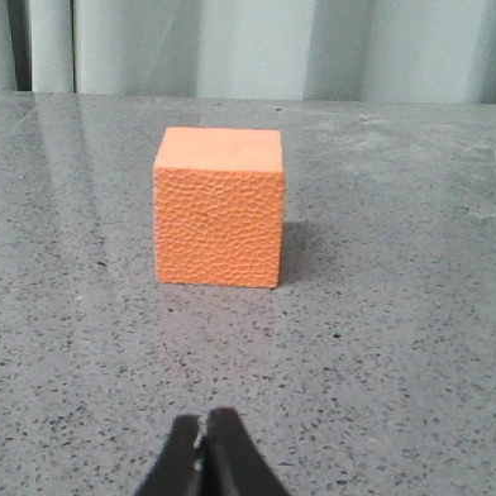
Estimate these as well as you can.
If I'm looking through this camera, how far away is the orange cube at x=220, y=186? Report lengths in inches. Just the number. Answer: 10.9
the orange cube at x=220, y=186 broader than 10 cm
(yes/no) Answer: No
